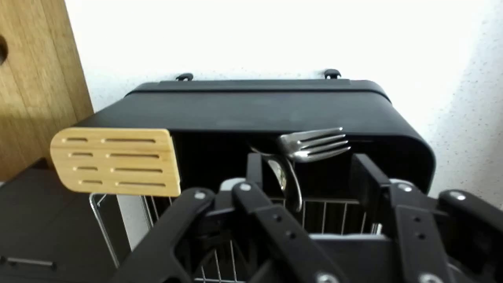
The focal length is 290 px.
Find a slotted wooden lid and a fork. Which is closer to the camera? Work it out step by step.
Slotted wooden lid: at (118, 160), depth ≈ 24.0 cm
Fork: at (314, 145), depth ≈ 20.8 cm
Compare the depths: 20.8 < 24.0
Closer to the camera: fork
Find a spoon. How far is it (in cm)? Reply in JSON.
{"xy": [289, 182], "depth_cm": 23.0}
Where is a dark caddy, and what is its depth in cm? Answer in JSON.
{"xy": [252, 110], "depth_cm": 25.3}
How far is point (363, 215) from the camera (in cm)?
35.9
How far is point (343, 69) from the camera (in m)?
0.370
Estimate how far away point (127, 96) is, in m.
0.319
